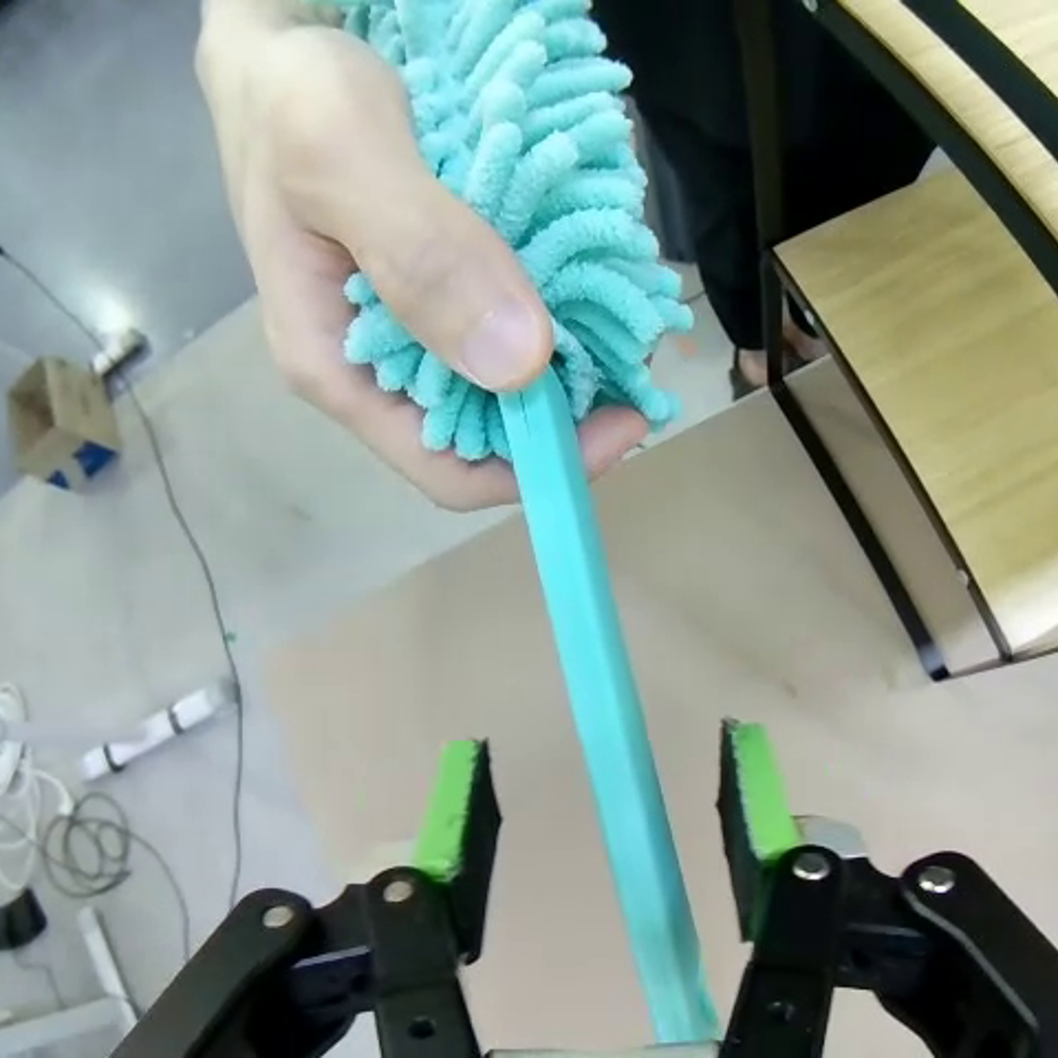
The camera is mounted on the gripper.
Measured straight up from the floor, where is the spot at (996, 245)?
Its height is 16.2 cm.
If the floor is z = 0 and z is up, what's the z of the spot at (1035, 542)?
It's 16.2 cm up.
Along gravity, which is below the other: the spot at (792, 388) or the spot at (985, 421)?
It's the spot at (792, 388).
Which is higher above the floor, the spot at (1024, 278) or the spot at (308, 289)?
It's the spot at (308, 289).
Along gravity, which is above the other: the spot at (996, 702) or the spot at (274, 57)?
The spot at (274, 57) is higher.
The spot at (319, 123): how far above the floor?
It's 37.3 cm up.
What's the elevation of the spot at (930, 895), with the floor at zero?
It's 36.0 cm up.
